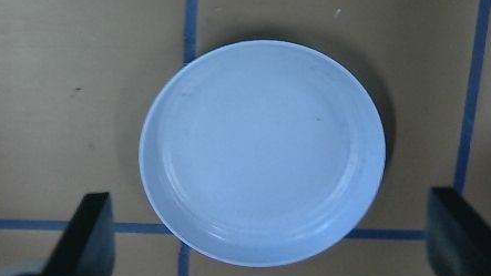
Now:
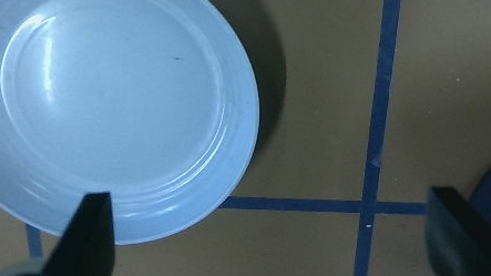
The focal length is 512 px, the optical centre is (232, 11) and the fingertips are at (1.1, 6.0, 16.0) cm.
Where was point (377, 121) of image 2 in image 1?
[460, 167]
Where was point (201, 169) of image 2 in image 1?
[330, 206]
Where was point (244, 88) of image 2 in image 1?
[370, 141]
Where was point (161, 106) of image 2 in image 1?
[302, 156]
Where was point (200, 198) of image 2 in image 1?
[327, 230]
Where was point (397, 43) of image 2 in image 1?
[476, 109]
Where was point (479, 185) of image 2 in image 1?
out of view
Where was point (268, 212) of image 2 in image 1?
[376, 241]
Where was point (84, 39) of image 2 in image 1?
[250, 104]
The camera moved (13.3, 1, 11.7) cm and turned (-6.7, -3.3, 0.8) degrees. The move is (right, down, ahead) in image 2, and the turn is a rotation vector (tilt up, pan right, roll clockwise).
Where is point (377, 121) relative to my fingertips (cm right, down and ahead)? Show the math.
Match in image 1: (460, 167)
Lens distortion: small
Without the rotation = (460, 167) rotated by (6.7, 3.3, -0.8) degrees = (491, 104)
Parallax in x = 491 − 377 = 114 px
Pixels from centre = 491 − 232 = 259 px
Depth = (focal length × move right − pixels from centre × move ahead) / parallax = (512 × 13.3 − 259 × 11.7) / 114 = (6809.6 − 3030.3) / 114 = 3779.3 / 114 = 33.2 cm
Right of the camera = (x − centre x) × depth / focal length = (377 − 232) × 33.2 / 512 = 9.4 cm
Down from the camera = (y − centre y) × depth / focal length = (121 − 11) × 33.2 / 512 = 7.1 cm
Offset = (right, down, depth) − fingertips = (9.4, 7.1, 33.2) − (1.1, 6.0, 16.0) = (8.3, 1.1, 17.2) cm
Between the fingers? no
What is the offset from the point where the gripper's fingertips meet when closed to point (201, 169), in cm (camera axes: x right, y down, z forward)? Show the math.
Match in image 1: (330, 206)
Lens distortion: small
Without the rotation = (330, 206) rotated by (6.7, 3.3, -0.8) degrees = (359, 141)
Parallax in x = 359 − 201 = 158 px
Pixels from centre = 359 − 232 = 127 px
Depth = (focal length × move right − pixels from centre × move ahead) / parallax = (512 × 13.3 − 127 × 11.7) / 158 = (6809.6 − 1485.9) / 158 = 5323.7 / 158 = 33.7 cm
Right of the camera = (x − centre x) × depth / focal length = (201 − 232) × 33.7 / 512 = -2.0 cm
Down from the camera = (y − centre y) × depth / focal length = (169 − 11) × 33.7 / 512 = 10.4 cm
Offset = (right, down, depth) − fingertips = (-2.0, 10.4, 33.7) − (1.1, 6.0, 16.0) = (-3.1, 4.4, 17.7) cm
Between the fingers? no
